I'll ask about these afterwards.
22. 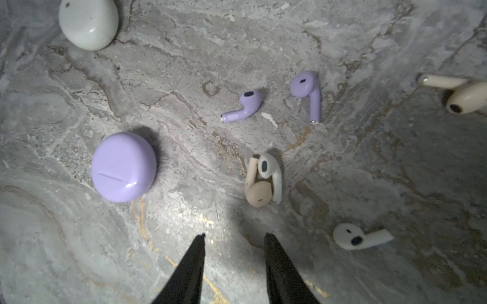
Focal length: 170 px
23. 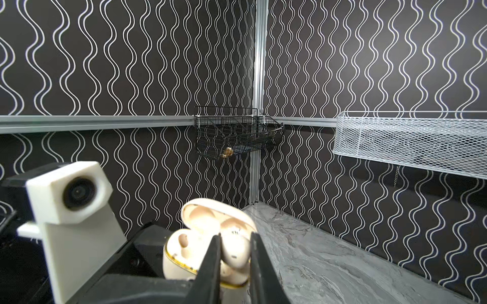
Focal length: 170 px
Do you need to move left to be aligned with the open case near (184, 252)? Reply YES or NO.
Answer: YES
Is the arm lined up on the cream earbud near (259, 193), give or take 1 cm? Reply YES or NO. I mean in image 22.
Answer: NO
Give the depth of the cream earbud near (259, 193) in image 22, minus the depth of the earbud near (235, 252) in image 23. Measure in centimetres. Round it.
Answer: 4 cm
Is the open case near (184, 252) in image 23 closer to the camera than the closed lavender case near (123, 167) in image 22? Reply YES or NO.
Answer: YES
